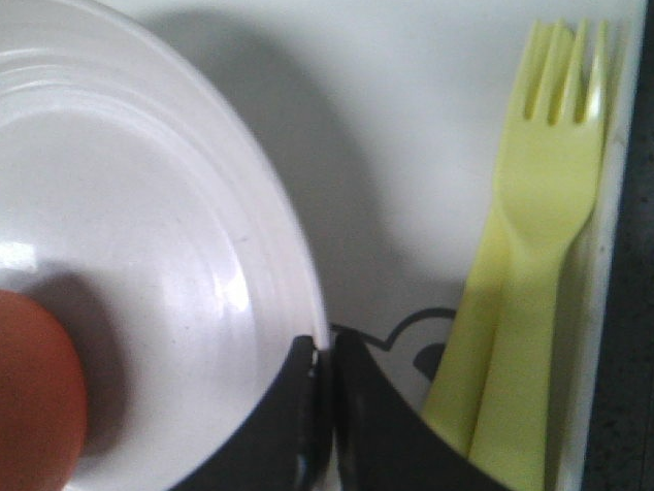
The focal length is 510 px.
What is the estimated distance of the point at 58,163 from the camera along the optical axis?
0.503 ft

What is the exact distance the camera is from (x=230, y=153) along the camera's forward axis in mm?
125

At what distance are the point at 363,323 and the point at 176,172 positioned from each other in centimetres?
7.1

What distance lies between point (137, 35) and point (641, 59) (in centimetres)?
13.1

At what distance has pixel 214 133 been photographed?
125 mm

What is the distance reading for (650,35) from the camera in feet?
0.449

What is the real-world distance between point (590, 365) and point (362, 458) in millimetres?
85

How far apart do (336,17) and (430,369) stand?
0.384ft

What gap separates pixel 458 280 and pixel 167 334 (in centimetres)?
8.8

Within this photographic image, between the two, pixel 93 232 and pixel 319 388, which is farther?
pixel 93 232

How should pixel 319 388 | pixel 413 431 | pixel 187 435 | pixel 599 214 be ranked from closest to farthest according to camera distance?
pixel 413 431 < pixel 319 388 < pixel 599 214 < pixel 187 435

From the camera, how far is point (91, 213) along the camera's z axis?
6.06 inches

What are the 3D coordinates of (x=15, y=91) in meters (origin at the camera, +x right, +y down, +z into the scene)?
(-0.091, -0.045, 0.148)

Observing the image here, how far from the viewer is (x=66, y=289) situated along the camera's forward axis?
161 millimetres

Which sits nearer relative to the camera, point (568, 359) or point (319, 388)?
point (319, 388)

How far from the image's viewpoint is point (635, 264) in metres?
0.135

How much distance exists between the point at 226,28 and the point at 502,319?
0.138 metres

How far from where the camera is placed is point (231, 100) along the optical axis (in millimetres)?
181

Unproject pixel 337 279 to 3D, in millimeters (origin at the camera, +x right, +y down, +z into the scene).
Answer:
(3, 11, 162)

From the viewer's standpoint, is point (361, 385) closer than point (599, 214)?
Yes

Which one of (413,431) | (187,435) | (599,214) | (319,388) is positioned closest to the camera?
(413,431)

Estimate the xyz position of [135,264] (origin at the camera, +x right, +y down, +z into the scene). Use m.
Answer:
(-0.058, 0.006, 0.153)

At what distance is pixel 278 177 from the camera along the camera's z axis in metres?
0.172
